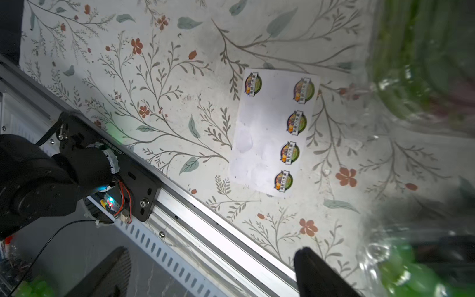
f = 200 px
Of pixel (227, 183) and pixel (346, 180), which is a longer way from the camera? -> I think pixel (227, 183).
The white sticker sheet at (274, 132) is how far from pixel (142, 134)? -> That's roughly 7.0 inches.
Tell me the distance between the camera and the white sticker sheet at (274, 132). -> 8.3 inches from the camera.
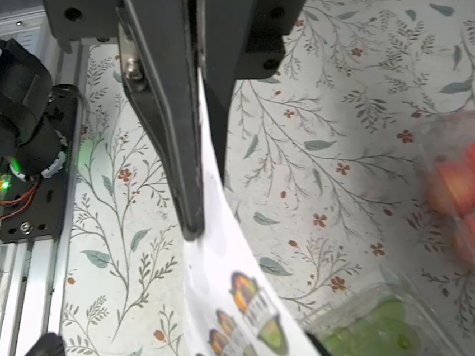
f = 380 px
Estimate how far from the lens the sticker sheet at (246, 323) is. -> Somewhere near 3.6 inches.
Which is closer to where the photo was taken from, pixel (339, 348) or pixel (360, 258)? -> That would be pixel (339, 348).
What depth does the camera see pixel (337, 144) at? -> Roughly 17.2 inches from the viewpoint.
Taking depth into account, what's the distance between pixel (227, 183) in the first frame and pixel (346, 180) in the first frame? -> 4.8 inches or so.
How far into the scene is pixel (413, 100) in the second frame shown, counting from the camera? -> Its depth is about 18.1 inches.
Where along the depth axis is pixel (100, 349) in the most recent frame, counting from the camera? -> Estimated at 13.4 inches.
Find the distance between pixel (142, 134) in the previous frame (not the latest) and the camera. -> I'd estimate 10.2 inches.
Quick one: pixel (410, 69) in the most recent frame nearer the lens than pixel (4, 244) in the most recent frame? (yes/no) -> No
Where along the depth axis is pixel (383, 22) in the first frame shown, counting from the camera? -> I'd estimate 6.9 inches.
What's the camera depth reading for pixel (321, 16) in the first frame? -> That's 7.2 inches.
